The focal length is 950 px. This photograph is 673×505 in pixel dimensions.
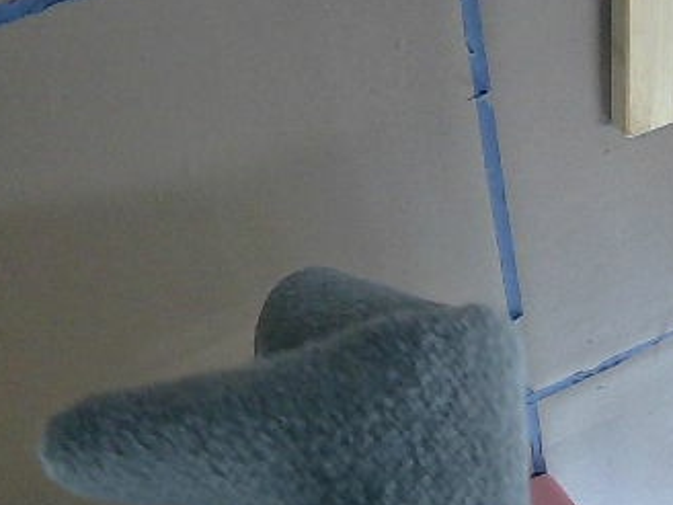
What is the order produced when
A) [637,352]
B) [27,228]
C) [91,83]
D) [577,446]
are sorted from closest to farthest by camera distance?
[91,83] < [27,228] < [637,352] < [577,446]

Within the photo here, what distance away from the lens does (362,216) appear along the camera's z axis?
0.546 meters

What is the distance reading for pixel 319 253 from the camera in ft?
1.809

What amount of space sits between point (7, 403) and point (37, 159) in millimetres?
155

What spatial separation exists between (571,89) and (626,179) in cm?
8.8

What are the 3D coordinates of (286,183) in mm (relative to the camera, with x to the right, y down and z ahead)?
(-27, -37, 517)

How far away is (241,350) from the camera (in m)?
0.576

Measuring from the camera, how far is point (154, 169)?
19.15 inches

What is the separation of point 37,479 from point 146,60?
10.78 inches

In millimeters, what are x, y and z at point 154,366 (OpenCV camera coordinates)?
(-104, 65, 562)

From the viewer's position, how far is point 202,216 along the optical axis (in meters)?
0.512

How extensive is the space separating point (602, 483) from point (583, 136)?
13.95 inches

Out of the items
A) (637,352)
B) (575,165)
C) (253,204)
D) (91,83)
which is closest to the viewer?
(91,83)

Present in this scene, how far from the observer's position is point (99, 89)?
0.452m

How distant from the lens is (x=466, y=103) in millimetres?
523

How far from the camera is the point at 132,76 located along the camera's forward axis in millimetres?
453

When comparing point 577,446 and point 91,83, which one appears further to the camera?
point 577,446

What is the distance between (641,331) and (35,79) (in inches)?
18.06

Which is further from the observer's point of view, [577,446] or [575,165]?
[577,446]

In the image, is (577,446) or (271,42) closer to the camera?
(271,42)

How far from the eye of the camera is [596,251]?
62.4cm

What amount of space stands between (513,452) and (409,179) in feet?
1.117

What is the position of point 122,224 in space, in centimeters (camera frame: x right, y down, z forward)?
(-11.0, -1.5, 49.9)
